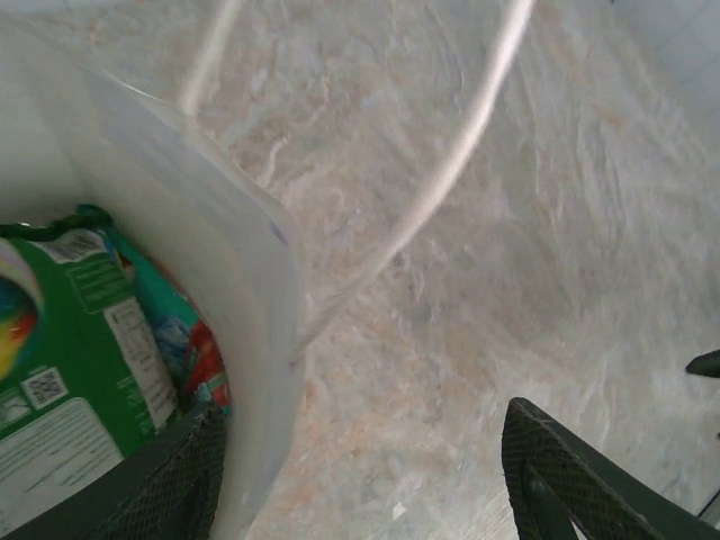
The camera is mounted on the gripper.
the teal packet @ (169, 326) offset from gripper (L/R)	Left 105 mm.
the green packet @ (56, 371) left/right from fingers	Left 119 mm.
estimated depth of the green packet @ (56, 371)	170 mm.
remaining stroke from fingertips to the teal packet @ (169, 326)	129 mm.
